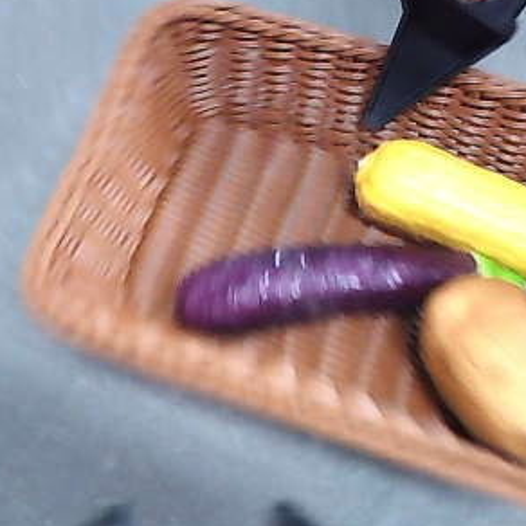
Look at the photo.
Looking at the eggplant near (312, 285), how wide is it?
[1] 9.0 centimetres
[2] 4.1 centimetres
[2] 4.1 centimetres
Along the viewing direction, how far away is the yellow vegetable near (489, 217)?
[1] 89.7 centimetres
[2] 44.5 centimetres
[2] 44.5 centimetres
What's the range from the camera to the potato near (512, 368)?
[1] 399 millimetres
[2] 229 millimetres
[1] 399 millimetres
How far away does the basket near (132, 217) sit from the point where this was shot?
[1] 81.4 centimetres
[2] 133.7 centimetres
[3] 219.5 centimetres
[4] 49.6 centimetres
[4] 49.6 centimetres
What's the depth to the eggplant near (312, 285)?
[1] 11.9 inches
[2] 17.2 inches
[2] 17.2 inches
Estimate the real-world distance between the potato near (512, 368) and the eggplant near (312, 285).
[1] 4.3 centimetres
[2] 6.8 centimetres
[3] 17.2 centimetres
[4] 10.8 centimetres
[4] 10.8 centimetres
